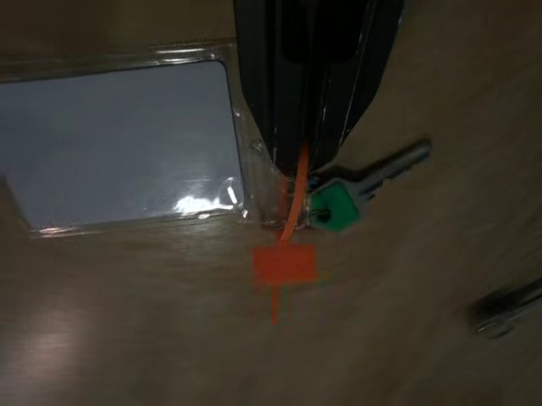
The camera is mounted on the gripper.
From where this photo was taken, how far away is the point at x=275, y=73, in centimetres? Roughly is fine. I'd estimate 7 centimetres.
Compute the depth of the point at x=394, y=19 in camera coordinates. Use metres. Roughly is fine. Approximately 0.06 metres.
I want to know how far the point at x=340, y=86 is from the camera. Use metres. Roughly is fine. Estimated at 0.07 metres.
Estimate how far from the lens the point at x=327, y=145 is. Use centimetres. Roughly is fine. 9 centimetres from the camera.
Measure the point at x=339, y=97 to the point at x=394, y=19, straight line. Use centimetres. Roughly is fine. The distance is about 2 centimetres.
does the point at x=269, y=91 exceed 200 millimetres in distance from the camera No.
